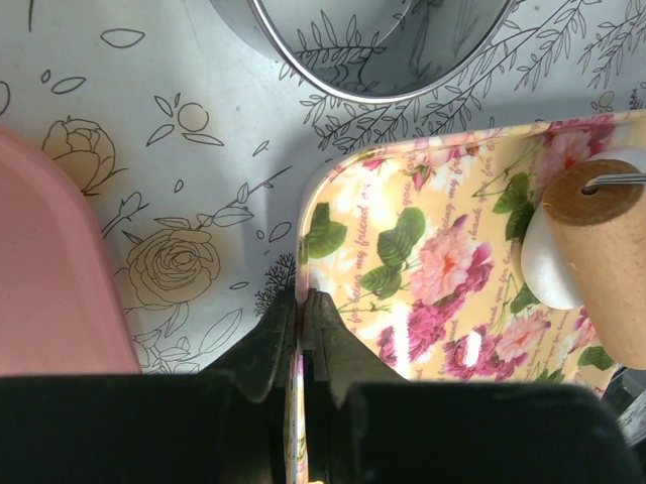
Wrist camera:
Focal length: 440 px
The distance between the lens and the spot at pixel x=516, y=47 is 146 mm.
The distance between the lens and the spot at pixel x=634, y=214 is 140 mm.
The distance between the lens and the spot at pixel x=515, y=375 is 237 mm.
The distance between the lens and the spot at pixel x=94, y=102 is 99 mm.
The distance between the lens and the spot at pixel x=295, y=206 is 136 mm.
